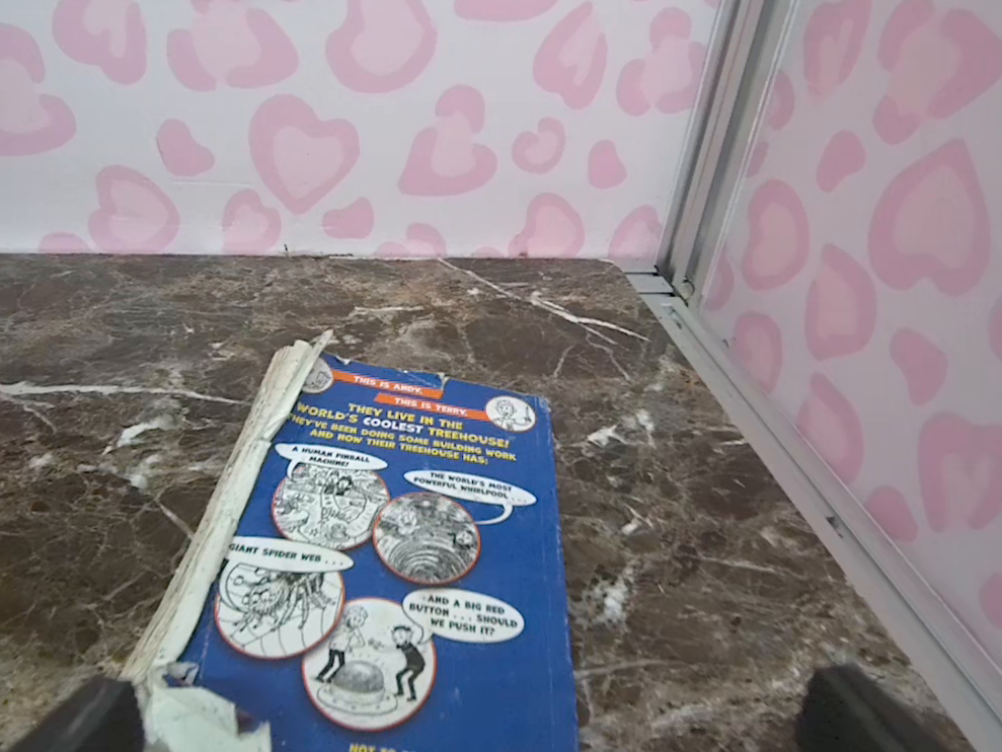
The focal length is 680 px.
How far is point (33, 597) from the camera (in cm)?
23.8
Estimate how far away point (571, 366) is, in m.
0.38
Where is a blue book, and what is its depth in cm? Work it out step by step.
Position in the image: (381, 632)
Edges: (193, 667), (569, 635)
Size in the image = √((569 - 193)² + (667 - 635)²) = 377 px
Actual size ≈ 11.2 cm
Depth = focal length · actual size / size in the image = 680 · 11.2 / 377 = 20.2 cm
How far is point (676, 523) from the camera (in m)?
0.29
